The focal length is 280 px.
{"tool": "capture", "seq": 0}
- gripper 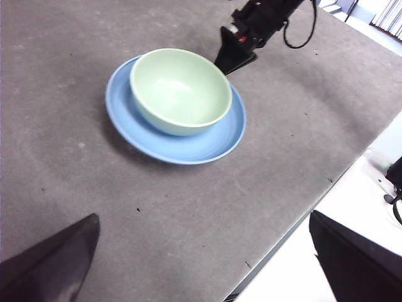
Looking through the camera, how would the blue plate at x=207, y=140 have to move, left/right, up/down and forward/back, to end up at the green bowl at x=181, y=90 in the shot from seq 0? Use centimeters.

Left 4.4 centimeters, up 8.5 centimeters, forward 2.4 centimeters

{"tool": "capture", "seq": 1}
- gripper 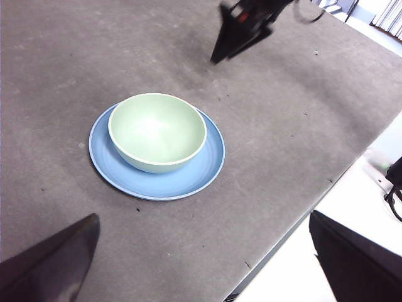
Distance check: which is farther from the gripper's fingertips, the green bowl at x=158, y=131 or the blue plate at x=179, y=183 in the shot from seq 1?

The green bowl

